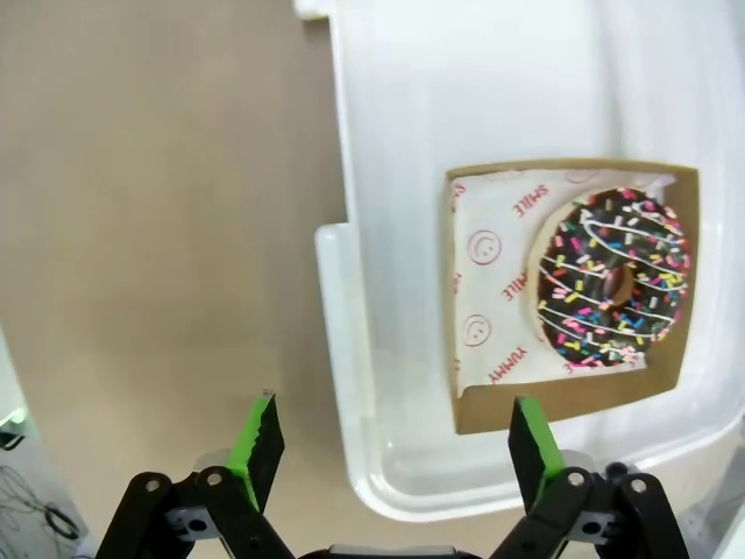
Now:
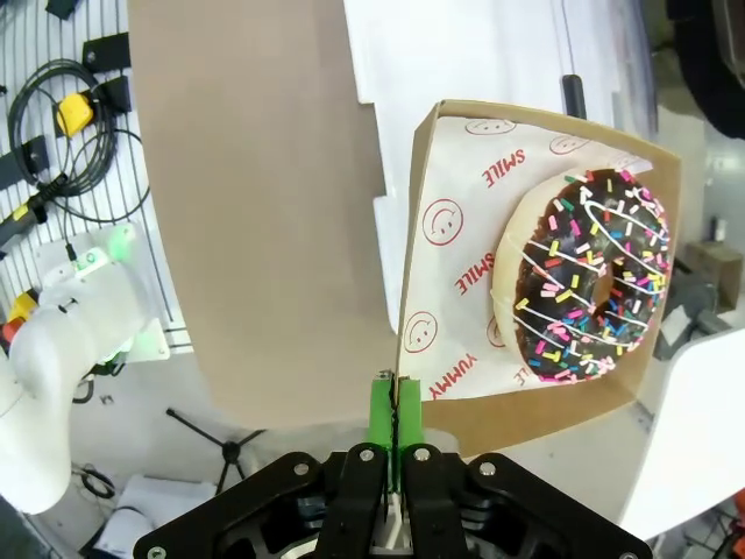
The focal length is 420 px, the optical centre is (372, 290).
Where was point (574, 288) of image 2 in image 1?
moved
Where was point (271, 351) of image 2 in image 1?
hidden
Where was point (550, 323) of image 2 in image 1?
moved
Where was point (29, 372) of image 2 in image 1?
out of view
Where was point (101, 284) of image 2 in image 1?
out of view
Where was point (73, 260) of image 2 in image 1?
out of view
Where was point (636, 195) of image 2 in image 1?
moved
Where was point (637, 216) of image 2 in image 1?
moved
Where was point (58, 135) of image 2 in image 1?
out of view
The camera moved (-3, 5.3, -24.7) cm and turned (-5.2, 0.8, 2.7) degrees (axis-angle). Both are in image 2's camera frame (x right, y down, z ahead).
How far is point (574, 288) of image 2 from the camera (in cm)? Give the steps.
In image 1: it moved, so can't triangulate
Depth ≈ 14.5 cm
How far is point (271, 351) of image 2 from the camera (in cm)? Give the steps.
In image 1: hidden, so can't triangulate
Depth ≈ 51.8 cm
